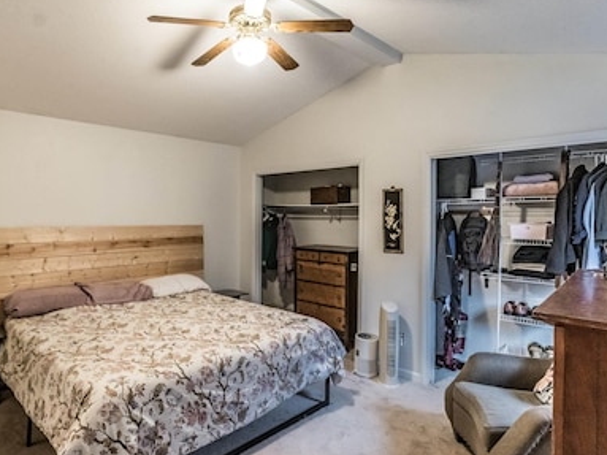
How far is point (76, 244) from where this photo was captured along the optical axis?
3.69 m

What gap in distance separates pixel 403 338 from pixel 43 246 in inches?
130

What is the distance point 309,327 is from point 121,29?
245 centimetres

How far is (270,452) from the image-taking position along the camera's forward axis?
2.63 m

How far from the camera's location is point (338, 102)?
4238mm

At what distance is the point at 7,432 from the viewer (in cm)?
259

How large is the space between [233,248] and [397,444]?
3107 mm

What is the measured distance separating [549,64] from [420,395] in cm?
267

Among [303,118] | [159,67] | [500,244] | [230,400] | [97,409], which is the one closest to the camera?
[97,409]

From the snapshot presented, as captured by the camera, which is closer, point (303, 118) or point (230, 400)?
point (230, 400)

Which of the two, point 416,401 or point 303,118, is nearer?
point 416,401

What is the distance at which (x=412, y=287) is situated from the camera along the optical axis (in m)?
3.86

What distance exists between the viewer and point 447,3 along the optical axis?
7.95 feet

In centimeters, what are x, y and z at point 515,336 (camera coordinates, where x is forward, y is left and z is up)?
(388, -177, -93)

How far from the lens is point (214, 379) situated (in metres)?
2.36

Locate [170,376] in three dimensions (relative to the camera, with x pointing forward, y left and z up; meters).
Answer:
(2.16, 0.71, -0.79)

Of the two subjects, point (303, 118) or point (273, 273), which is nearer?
point (303, 118)

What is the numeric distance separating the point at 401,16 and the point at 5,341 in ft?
11.8

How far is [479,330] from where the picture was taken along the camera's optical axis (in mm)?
4050

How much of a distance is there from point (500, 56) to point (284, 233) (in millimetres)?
2903

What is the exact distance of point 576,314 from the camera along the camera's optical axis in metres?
0.96

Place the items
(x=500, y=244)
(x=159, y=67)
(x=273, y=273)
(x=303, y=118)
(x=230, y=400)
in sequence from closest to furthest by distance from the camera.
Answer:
(x=230, y=400) < (x=159, y=67) < (x=500, y=244) < (x=303, y=118) < (x=273, y=273)

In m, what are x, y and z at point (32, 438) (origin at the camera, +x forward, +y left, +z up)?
(2.51, 1.75, -1.35)
